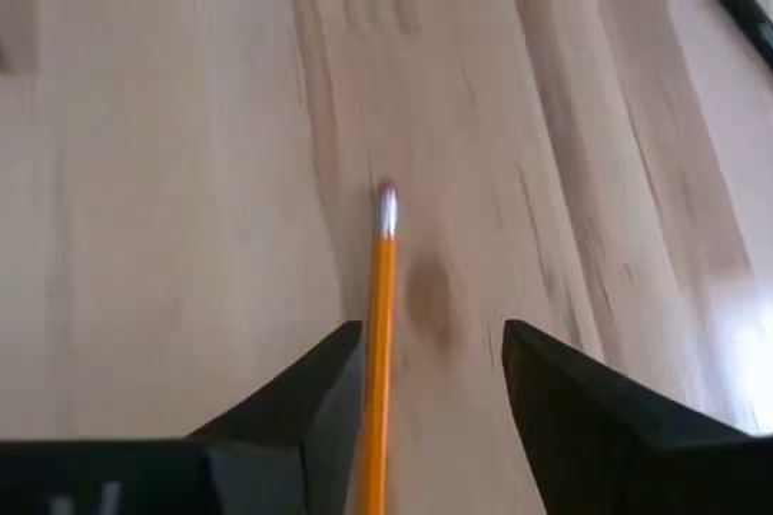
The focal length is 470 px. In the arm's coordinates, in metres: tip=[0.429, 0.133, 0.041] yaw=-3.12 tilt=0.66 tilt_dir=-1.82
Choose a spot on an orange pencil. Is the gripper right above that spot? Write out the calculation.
Orange pencil: pixel (381, 286)
Where the gripper would land: (400, 350)
Gap right in the image ≈ -0.007 m
Gap up in the image ≈ 0.020 m
Image right, in the arm's axes = (cos(yaw), sin(yaw)) = (cos(-3.12), sin(-3.12)) = (-1.000, -0.022)
Image up, in the arm's axes = (-sin(yaw), cos(yaw)) = (0.022, -1.000)
Move = gap right × image right + gap up × image up = -0.007 × (-1.000, -0.022) + 0.020 × (0.022, -1.000) = (0.007, -0.020) m
Goal = tip + move = (0.429, 0.133) + (0.007, -0.020) = (0.436, 0.113) m
Length of the move = √(0.007² + (-0.020)²) = 0.021 m
Lined up (within 0.02 m)? 0.021 ≥ 0.02, so no
